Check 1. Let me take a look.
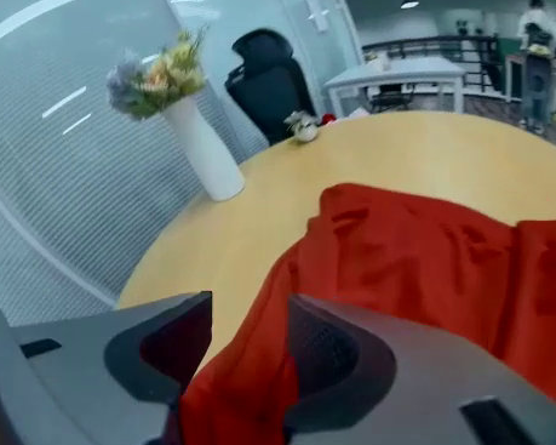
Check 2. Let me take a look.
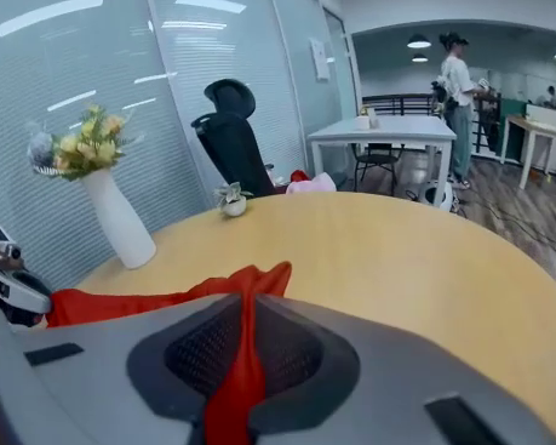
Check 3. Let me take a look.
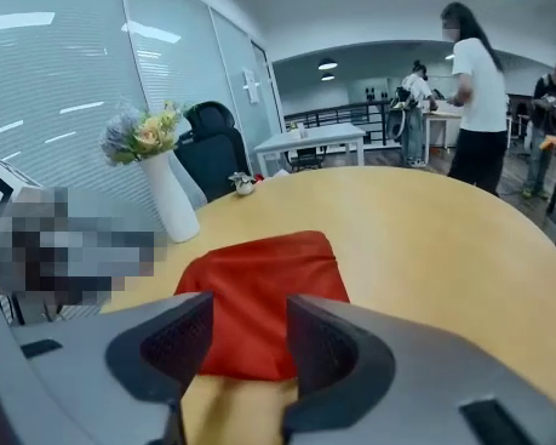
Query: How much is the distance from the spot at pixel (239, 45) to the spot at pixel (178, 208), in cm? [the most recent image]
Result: The actual distance between the spot at pixel (239, 45) and the spot at pixel (178, 208) is close to 255.9 cm.
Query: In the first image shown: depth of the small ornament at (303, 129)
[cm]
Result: The range from the camera to the small ornament at (303, 129) is 46.5 cm.
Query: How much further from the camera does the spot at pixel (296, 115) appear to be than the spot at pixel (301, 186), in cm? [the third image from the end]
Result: Relative to the camera, the spot at pixel (296, 115) is deeper than the spot at pixel (301, 186) by 11.7 cm.
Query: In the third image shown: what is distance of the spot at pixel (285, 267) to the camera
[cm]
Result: The z-distance from the camera to the spot at pixel (285, 267) is 23.9 cm.
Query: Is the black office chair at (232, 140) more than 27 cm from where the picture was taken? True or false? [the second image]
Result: True
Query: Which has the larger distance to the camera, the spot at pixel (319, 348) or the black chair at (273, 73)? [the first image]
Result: Between the spot at pixel (319, 348) and the black chair at (273, 73), the greater distance from the camera belongs to the black chair at (273, 73).
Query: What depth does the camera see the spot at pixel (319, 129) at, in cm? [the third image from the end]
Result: In camera coordinates, the spot at pixel (319, 129) has a depth of 55.5 cm.
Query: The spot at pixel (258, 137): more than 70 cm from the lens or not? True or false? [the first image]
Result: True
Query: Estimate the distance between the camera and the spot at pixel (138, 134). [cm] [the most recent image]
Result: The spot at pixel (138, 134) is at a depth of 27.8 cm.
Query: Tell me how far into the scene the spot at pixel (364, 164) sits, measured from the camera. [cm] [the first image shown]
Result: The distance from the camera to the spot at pixel (364, 164) is 34.1 cm.
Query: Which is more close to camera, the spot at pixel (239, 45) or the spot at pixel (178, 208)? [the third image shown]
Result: The spot at pixel (239, 45) and the spot at pixel (178, 208) differ in depth, and the closer of them is the spot at pixel (178, 208).
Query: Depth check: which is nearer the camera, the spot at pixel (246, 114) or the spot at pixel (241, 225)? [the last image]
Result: Between the spot at pixel (246, 114) and the spot at pixel (241, 225), the one that comes first in depth is the spot at pixel (241, 225).
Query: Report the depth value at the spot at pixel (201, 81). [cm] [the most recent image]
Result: Seen from the camera, the spot at pixel (201, 81) lies at a depth of 113.8 cm.
